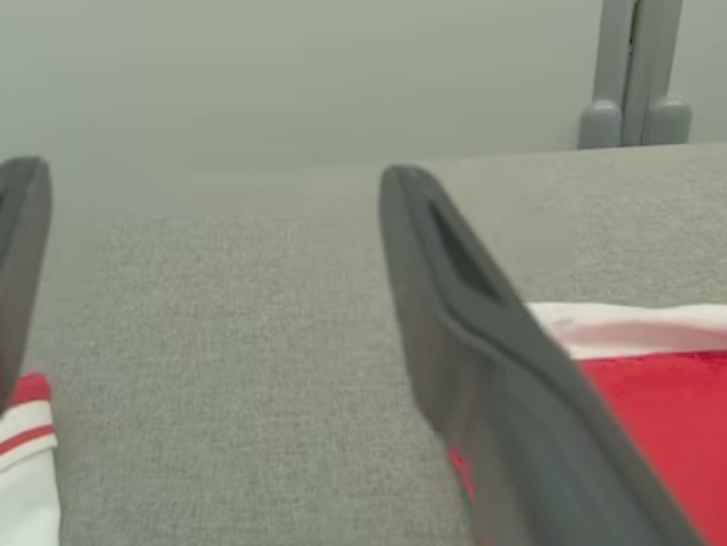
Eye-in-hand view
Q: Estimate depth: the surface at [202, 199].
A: It's 463 mm away.
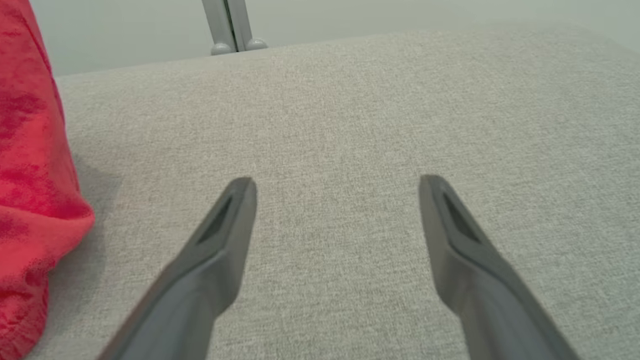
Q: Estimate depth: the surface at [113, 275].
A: It's 217 mm away.
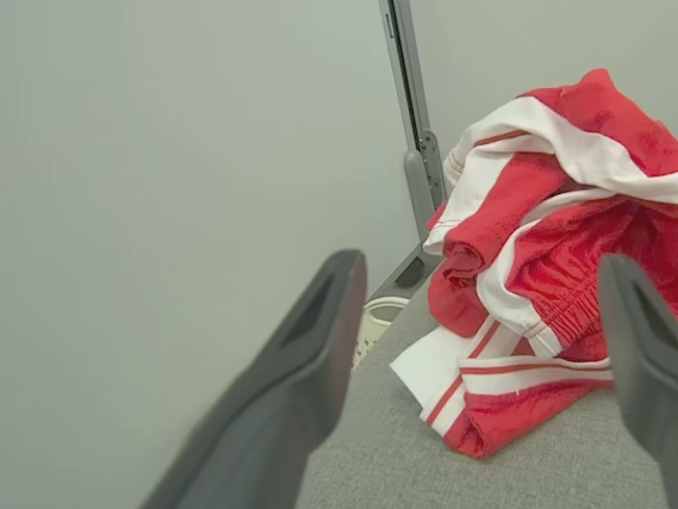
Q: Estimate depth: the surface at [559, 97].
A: It's 303 mm away.
